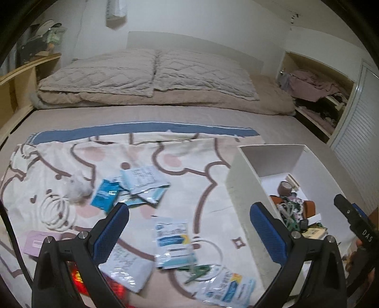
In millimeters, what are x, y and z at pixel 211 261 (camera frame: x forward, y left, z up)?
(209, -40, -170)

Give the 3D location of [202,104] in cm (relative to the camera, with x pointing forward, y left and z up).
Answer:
(74.2, -7.7, 31.5)

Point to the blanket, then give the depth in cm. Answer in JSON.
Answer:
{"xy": [141, 154], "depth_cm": 36.3}

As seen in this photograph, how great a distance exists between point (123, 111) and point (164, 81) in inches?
10.25

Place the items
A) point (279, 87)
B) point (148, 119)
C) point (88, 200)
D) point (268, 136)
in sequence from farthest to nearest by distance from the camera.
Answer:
point (279, 87) > point (268, 136) > point (148, 119) > point (88, 200)

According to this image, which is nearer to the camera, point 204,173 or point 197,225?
point 197,225

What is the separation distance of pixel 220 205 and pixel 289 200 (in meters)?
0.19

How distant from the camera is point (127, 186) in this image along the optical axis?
0.27 m

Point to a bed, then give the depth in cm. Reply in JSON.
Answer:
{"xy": [147, 113], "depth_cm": 58.6}

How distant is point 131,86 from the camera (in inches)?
23.76

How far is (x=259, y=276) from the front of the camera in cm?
18.8

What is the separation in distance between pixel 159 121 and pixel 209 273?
0.52m

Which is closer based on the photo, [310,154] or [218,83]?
[310,154]

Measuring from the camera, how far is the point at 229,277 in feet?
0.59

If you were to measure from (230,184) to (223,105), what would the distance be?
23.12 inches

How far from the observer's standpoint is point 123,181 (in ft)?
0.89

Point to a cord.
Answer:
(55, 213)

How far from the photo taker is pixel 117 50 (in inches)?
26.42

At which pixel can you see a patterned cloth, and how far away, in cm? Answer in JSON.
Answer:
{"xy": [184, 175], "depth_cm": 35.2}

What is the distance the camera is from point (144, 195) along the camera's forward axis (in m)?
0.27

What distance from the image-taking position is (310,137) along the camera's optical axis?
0.77 metres
